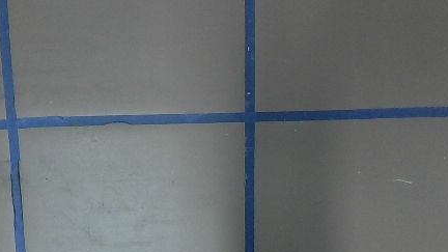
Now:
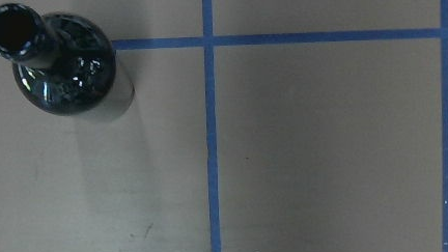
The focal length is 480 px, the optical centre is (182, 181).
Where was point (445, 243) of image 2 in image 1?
[248, 93]
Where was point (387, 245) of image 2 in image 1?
[187, 94]
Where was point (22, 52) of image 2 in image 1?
out of view
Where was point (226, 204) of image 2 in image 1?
[18, 48]
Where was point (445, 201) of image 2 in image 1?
[248, 48]
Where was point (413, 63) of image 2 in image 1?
out of view
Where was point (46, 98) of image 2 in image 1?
out of view
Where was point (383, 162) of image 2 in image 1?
[181, 4]
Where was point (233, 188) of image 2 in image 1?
[25, 30]
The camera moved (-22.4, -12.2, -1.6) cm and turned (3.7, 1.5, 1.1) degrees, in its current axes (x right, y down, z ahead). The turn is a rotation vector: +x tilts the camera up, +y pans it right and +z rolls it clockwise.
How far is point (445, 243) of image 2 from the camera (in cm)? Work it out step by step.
In image 1: (248, 93)
Lens distortion: small
With the camera's turn undone = (248, 93) rotated by (-3.7, -1.5, -1.1) degrees = (233, 124)
Shift in x = 233 − 445 = -212 px
Pixels from centre = 233 − 182 = 51 px
Depth = (focal length × move right − pixels from centre × move ahead) ÷ shift = (480 × (-22.4) − 51 × (-1.6)) ÷ (-212) = (-10752 − (-81.6)) ÷ (-212) = -10670.4 ÷ (-212) = 50.3 cm
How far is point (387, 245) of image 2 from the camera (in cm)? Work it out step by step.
In image 1: (187, 94)
Lens distortion: small
With the camera's turn undone = (187, 94) rotated by (-3.7, -1.5, -1.1) degrees = (173, 126)
Shift in x = 173 − 387 = -214 px
Pixels from centre = 173 − 182 = -9 px
Depth = (focal length × move right − pixels from centre × move ahead) ÷ shift = (480 × (-22.4) − (-9) × (-1.6)) ÷ (-214) = (-10752 − 14.4) ÷ (-214) = -10766.4 ÷ (-214) = 50.3 cm
